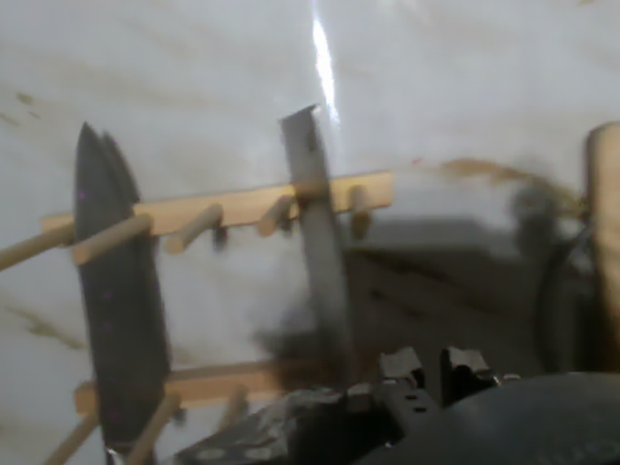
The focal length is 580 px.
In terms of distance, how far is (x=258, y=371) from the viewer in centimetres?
38.7

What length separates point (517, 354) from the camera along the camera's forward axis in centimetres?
37.9

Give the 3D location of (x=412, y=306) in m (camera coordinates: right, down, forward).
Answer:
(0.067, 0.048, 0.376)

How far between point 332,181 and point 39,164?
0.181 meters

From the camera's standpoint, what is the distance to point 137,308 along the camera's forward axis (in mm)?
356

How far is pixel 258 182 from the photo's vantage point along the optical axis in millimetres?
366

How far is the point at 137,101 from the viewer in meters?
0.359

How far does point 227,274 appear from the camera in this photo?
37.7cm

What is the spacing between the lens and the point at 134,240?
351 millimetres

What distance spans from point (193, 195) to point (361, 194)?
0.106 metres

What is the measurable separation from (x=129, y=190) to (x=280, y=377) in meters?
0.153

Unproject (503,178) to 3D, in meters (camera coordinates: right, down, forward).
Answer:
(0.120, -0.033, 0.360)

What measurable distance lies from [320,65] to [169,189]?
12.0cm

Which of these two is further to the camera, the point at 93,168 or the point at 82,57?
the point at 82,57

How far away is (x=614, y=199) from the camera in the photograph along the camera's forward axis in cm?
34.2

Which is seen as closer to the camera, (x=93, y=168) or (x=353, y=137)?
(x=93, y=168)

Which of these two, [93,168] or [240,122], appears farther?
[240,122]

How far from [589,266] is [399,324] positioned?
0.125 metres

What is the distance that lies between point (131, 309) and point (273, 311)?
87 mm

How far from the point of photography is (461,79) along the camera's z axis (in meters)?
0.351

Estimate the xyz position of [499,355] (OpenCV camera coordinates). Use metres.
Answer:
(0.124, 0.081, 0.380)
